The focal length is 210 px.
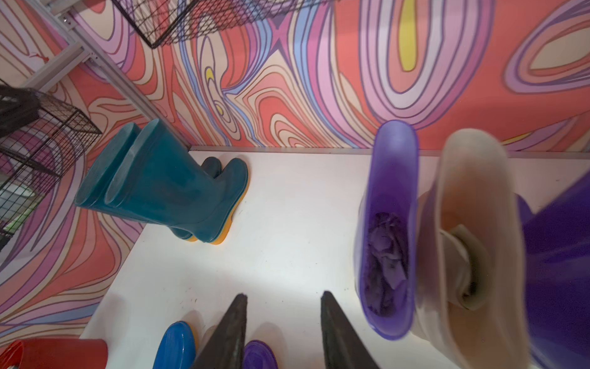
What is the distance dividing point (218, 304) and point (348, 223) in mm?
331

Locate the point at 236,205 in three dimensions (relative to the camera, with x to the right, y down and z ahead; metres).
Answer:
(-0.162, 0.053, 0.569)

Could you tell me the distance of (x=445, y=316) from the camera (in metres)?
0.138

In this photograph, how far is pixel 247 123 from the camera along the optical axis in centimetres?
63.4

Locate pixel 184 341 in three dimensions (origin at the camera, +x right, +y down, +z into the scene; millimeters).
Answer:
(-215, 284, 399)

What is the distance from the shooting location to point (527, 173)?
0.413m

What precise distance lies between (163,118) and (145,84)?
125mm

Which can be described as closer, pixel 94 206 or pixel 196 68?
pixel 94 206

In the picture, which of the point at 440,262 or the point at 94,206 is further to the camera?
the point at 94,206

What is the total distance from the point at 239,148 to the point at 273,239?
14.01 inches

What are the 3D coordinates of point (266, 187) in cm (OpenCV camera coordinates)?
(-8.1, 0.8, 58.5)

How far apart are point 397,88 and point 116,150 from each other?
54.8 centimetres

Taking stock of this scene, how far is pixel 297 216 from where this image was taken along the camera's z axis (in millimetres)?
511

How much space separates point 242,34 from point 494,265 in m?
0.504

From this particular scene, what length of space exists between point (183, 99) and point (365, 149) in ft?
1.823

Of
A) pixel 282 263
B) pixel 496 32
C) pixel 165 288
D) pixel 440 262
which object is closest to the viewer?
pixel 440 262

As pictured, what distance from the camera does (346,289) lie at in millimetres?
402

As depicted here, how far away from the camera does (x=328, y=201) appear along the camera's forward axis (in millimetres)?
506

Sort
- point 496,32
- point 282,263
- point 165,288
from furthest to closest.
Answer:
point 165,288 → point 282,263 → point 496,32

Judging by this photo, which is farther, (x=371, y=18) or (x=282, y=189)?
(x=282, y=189)

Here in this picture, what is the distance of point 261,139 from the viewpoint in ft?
2.205

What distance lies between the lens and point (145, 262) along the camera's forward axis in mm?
576

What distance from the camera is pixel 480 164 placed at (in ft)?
0.586
